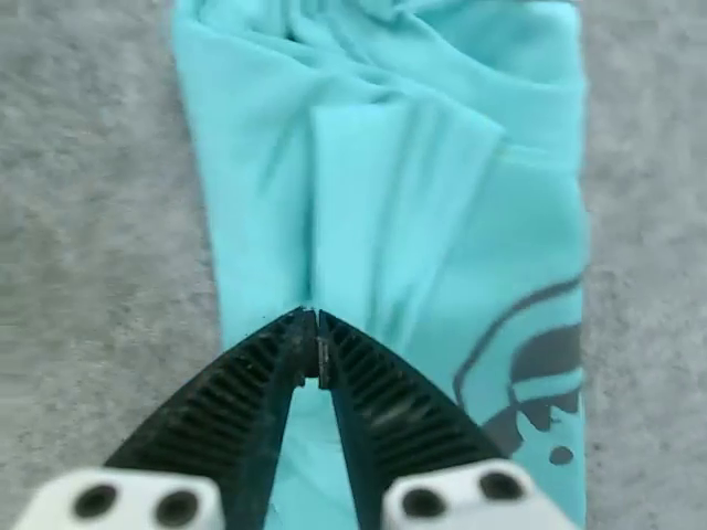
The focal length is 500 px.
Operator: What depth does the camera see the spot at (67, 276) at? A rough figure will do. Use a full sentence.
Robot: From the lens, the spot at (67, 276) is about 7 inches away.
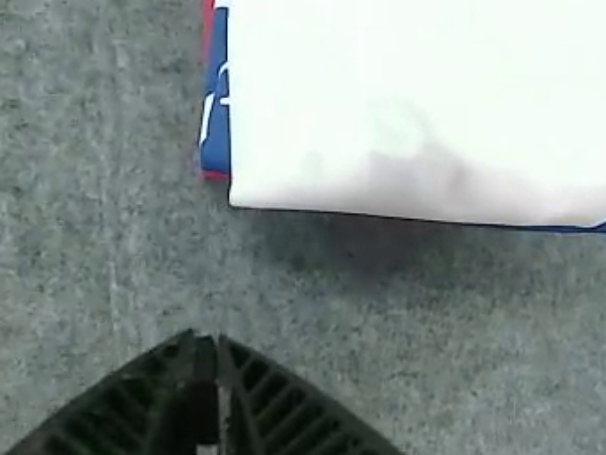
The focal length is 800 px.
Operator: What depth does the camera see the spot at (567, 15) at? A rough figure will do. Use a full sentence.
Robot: From the lens, the spot at (567, 15) is about 11 inches away.
